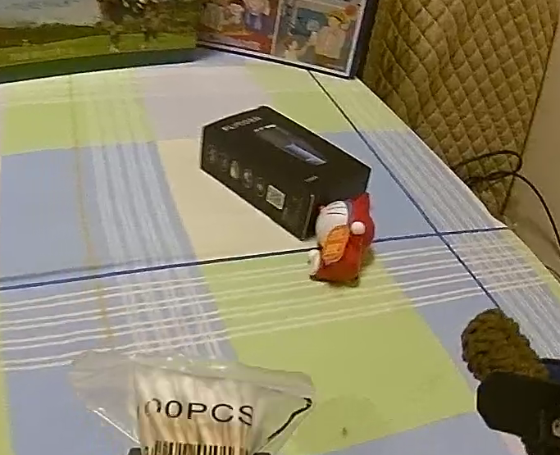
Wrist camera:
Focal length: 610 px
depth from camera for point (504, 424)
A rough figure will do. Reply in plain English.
About 18 centimeters from the camera.
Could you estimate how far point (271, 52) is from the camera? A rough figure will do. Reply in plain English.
76 centimeters or so.
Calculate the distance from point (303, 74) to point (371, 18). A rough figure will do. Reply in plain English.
11 centimeters
